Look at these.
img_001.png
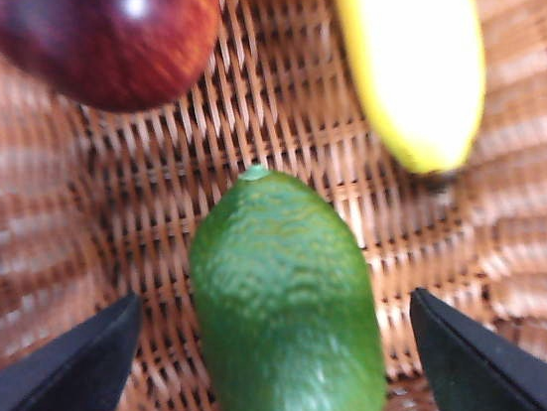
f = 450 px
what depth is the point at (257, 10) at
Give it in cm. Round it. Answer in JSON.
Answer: {"value_cm": 17}
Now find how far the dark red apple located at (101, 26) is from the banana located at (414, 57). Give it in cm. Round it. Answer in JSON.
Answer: {"value_cm": 9}
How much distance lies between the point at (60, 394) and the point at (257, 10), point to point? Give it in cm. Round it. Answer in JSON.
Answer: {"value_cm": 14}
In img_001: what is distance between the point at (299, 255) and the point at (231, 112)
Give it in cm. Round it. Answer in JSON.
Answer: {"value_cm": 8}
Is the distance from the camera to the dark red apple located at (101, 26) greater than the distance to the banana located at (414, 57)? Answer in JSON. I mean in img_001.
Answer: {"value": false}
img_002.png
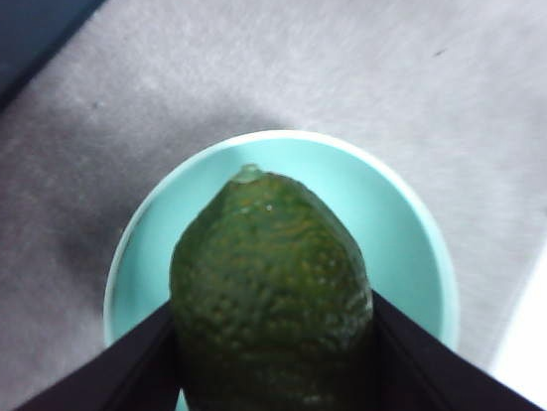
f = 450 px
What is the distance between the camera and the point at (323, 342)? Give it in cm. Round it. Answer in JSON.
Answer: {"value_cm": 8}
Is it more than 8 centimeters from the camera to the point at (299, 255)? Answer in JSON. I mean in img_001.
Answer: {"value": true}
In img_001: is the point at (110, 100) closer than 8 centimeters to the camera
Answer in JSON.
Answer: {"value": false}
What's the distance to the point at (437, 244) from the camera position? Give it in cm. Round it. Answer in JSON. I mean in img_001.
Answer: {"value_cm": 18}
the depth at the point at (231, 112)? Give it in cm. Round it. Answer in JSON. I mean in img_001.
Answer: {"value_cm": 17}
